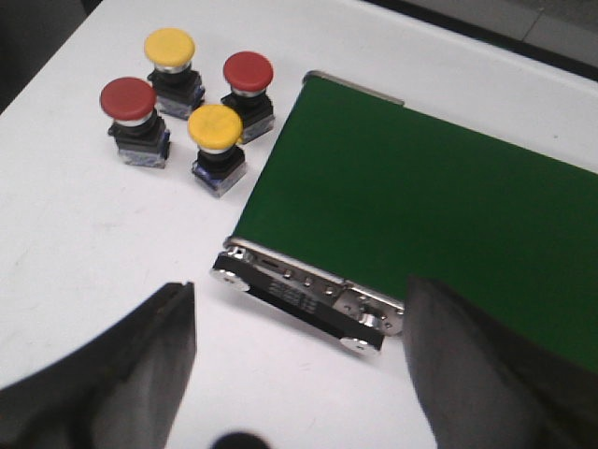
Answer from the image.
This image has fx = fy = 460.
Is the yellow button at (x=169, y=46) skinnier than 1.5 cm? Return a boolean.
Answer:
False
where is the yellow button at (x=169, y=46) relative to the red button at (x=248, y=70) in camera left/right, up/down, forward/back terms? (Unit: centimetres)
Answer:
left by 6.0, then up by 1.9, then forward by 0.2
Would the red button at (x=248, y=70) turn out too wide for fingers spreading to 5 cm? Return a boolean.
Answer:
False
